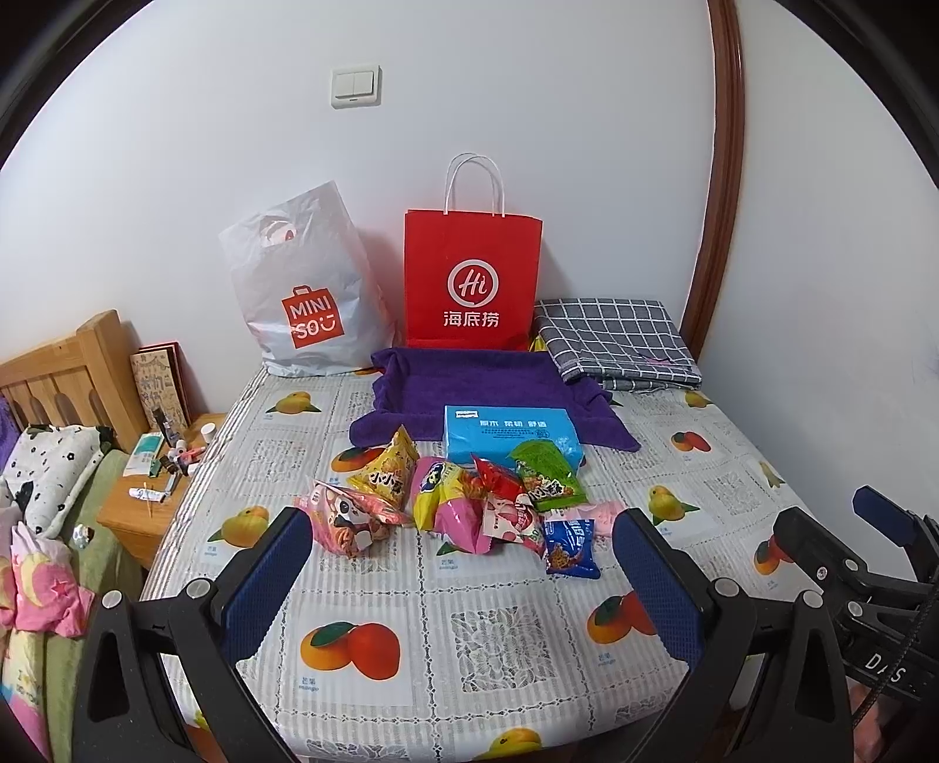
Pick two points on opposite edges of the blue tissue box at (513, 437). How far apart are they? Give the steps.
Real size ≈ 15.2 cm
Endpoints: (444, 434), (578, 441)
Size in pixels = √((578 − 444)² + (441 − 434)²) = 134 px
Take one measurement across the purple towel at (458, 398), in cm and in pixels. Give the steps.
Real size ≈ 34.4 cm
Endpoints: (375, 397), (608, 400)
Size in pixels = √((608 − 375)² + (400 − 397)²) = 233 px
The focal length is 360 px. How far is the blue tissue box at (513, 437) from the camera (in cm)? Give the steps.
Distance from the camera = focal length × real size ÷ size in pixels = 360 × 15.2 ÷ 134 = 40.8 cm
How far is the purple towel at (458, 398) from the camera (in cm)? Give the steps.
Distance from the camera = focal length × real size ÷ size in pixels = 360 × 34.4 ÷ 233 = 53.2 cm
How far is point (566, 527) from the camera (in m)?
0.33
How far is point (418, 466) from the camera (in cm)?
40.2
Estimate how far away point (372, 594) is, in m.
0.28
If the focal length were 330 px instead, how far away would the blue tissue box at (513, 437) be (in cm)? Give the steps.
Distance from the camera = focal length × real size ÷ size in pixels = 330 × 15.2 ÷ 134 = 37.4 cm
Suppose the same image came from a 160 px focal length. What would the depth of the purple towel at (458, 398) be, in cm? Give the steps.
Distance from the camera = focal length × real size ÷ size in pixels = 160 × 34.4 ÷ 233 = 23.6 cm
